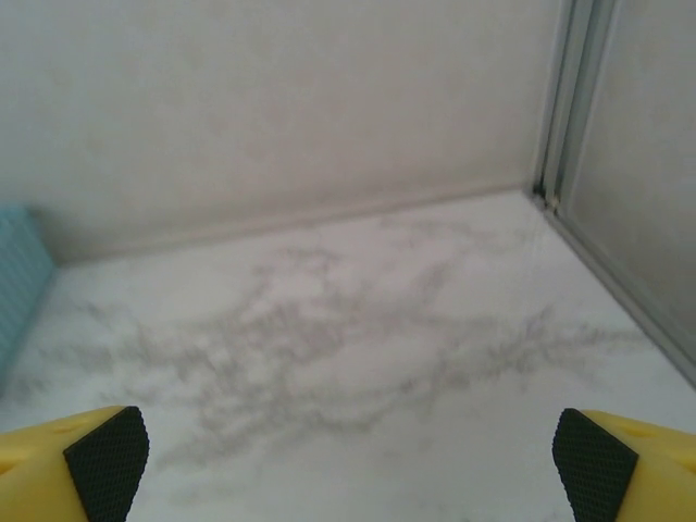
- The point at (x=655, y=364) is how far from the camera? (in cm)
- 31.2 cm
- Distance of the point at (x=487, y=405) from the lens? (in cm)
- 30.3 cm
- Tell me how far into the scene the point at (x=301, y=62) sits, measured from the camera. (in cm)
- 42.0 cm
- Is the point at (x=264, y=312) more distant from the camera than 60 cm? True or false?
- False
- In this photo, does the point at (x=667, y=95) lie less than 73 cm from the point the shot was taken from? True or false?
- True
